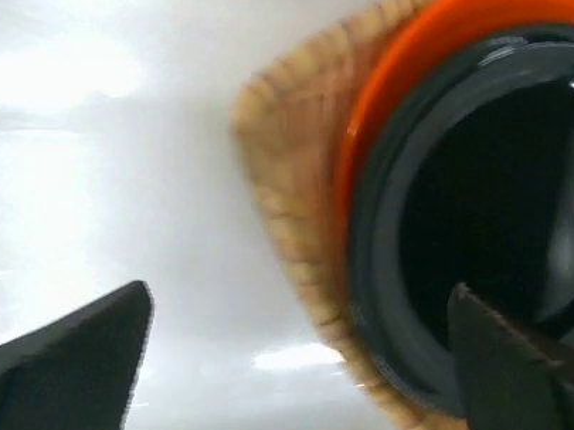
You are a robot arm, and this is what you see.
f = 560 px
[request] Which one is more in the foreground, pixel (27, 166) or pixel (228, 345)?
[reply] pixel (27, 166)
[request] Distance between pixel (27, 166) and pixel (186, 0) please
Report lengths in cm.
[reply] 8.1 centimeters
[request] Is pixel (309, 197) less than 32 centimeters from the camera?
[reply] yep
[request] Can you tell how far pixel (186, 0) is from the camera, in cm?
[reply] 19.8 centimeters
[request] Is the separation between pixel (421, 209) and the camera under 8.3 centimeters?
[reply] nope
[request] So is pixel (197, 216) further from the camera than 50 centimeters, would you say?
[reply] nope
[request] need distance pixel (199, 427) to pixel (309, 197)
Report lengths in cm.
[reply] 12.0 centimeters
[request] Need depth of pixel (199, 427) from the camera. Report lengths in cm.
[reply] 24.4 centimeters
